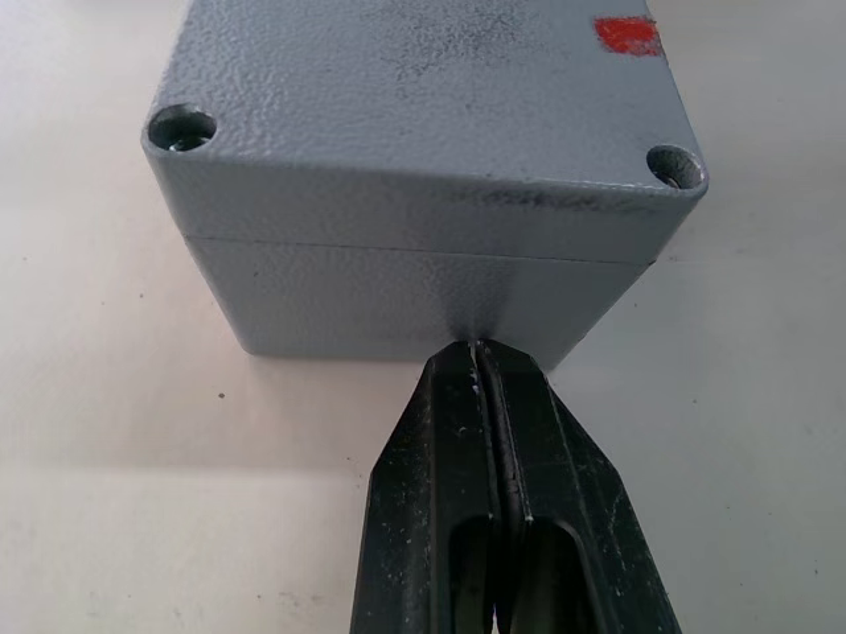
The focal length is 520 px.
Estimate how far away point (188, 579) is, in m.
0.096
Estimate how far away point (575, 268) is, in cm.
7.8
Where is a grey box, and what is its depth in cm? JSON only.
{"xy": [398, 178], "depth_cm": 6.0}
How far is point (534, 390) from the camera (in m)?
0.075
